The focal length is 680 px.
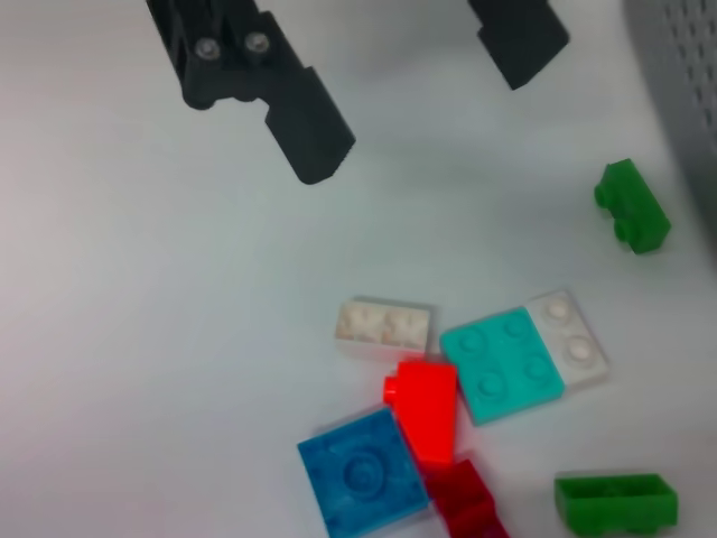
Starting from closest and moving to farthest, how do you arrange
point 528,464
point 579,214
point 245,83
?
point 245,83, point 528,464, point 579,214

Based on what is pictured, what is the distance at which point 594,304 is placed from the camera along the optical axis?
0.237 metres

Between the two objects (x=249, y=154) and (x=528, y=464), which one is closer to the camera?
(x=528, y=464)

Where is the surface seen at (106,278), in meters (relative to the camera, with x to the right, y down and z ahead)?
(-0.097, 0.002, 0.256)

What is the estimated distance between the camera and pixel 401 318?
9.11 inches

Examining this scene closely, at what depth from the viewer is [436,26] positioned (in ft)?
1.002

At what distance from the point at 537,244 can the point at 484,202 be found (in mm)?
26

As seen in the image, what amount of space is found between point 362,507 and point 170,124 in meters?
0.177

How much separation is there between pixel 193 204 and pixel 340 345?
0.284ft

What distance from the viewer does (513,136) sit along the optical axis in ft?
0.898

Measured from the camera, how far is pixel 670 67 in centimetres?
24.5

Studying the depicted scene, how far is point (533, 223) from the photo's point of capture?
0.833ft

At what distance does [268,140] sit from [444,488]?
15.6 centimetres

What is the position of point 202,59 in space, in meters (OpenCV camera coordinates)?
(-0.034, -0.045, 0.143)

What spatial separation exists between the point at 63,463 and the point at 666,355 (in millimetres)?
201

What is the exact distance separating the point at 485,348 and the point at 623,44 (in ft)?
0.507

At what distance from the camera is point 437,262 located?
0.817 feet

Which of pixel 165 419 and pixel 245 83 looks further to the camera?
pixel 165 419

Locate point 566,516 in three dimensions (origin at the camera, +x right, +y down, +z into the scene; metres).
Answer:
(0.058, 0.070, 0.199)

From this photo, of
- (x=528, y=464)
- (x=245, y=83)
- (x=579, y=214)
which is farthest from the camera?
(x=579, y=214)

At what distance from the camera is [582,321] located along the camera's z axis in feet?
0.759

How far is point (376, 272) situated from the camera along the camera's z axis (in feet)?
0.817

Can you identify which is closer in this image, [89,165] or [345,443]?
[345,443]
